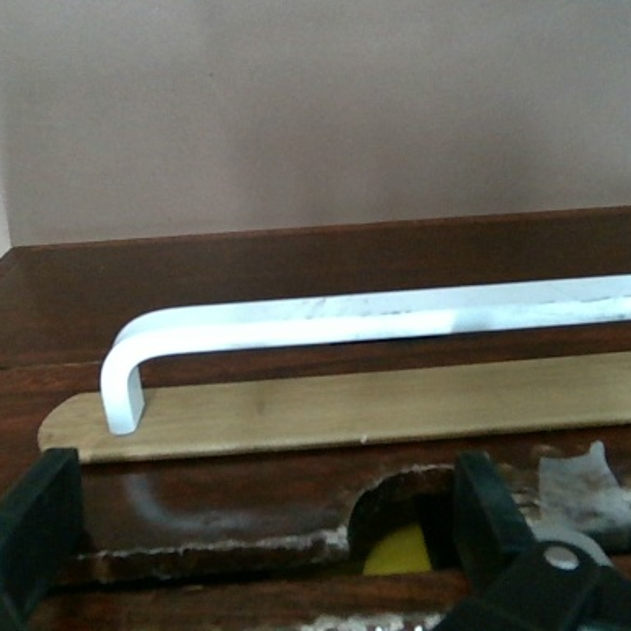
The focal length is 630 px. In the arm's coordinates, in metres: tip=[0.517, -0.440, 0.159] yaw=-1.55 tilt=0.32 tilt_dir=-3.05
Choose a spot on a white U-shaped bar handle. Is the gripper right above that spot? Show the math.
White U-shaped bar handle: pixel (620, 297)
Going straight down, the gripper lands at: (268, 485)
Error right in the picture ≈ 0.094 m
Error up in the picture ≈ 0.042 m
Picture right, in the arm's axes = (cos(yaw), sin(yaw)) = (cos(-1.55), sin(-1.55)) = (0.021, -1.000)
Picture up, in the arm's axes = (-sin(yaw), cos(yaw)) = (1.000, 0.021)
Move = error right * picture right + error up * picture up = 0.094 * (0.021, -1.000) + 0.042 * (1.000, 0.021) = (0.044, -0.093) m
Target = tip + move = (0.517, -0.440) + (0.044, -0.093) = (0.561, -0.533) m
Distance to move = sqrt(0.044^2 + (-0.093)^2) = 0.103 m
Lined up (within 0.02 m)? 0.103 >= 0.02, so no
